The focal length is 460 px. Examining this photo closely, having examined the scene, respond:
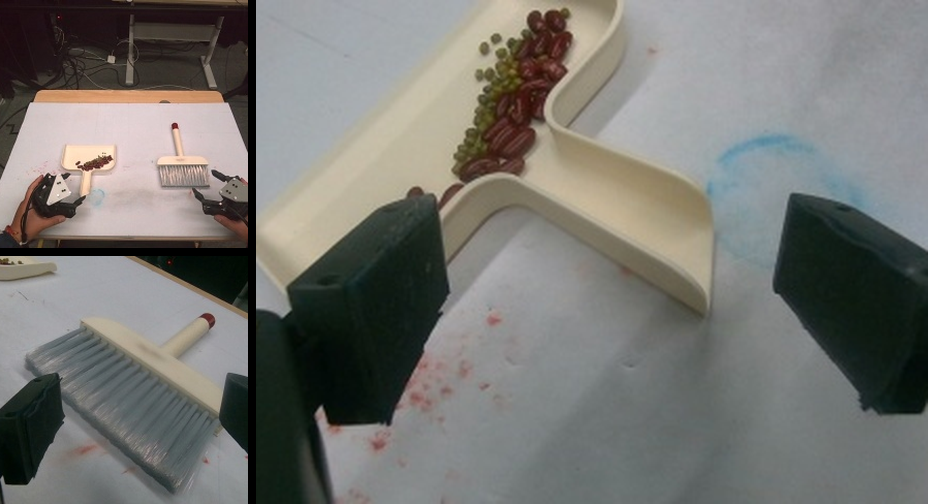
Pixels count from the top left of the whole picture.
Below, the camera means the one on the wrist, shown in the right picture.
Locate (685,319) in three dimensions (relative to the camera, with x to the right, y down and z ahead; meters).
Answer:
(0.027, 0.020, 0.134)

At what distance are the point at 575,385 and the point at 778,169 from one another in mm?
94

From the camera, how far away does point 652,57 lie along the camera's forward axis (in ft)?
0.613

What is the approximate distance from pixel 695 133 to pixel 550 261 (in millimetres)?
69

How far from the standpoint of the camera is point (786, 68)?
16.6 centimetres

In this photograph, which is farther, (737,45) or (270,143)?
(270,143)

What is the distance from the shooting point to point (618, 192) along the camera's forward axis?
0.525 ft

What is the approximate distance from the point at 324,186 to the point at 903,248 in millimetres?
216

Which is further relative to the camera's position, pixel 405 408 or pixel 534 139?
pixel 534 139

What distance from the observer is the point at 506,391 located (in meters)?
0.138

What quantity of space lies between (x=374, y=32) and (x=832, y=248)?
26.9cm

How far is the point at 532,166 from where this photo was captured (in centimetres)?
17.7

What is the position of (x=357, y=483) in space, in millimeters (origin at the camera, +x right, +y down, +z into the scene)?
(-71, 71, 137)

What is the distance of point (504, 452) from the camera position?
0.130 m

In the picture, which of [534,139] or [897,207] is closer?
[897,207]

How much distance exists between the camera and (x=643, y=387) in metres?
0.128

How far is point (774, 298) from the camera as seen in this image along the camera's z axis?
0.426ft
